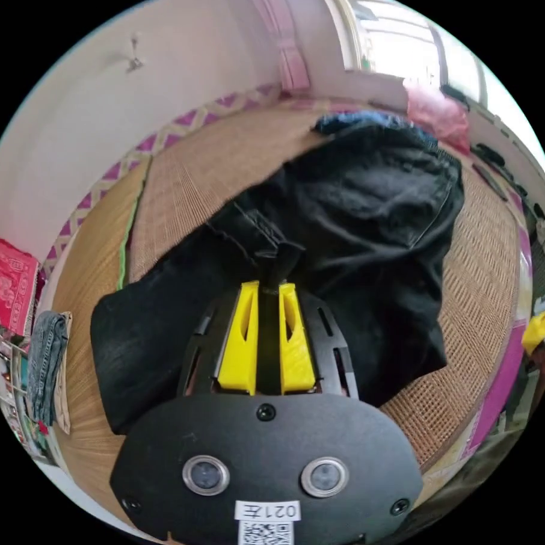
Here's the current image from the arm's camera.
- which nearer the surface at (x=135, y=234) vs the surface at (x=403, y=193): surface at (x=403, y=193)
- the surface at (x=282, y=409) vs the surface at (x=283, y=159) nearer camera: surface at (x=282, y=409)
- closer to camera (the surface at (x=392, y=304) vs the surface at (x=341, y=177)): surface at (x=392, y=304)
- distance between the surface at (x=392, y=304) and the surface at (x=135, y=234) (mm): 565
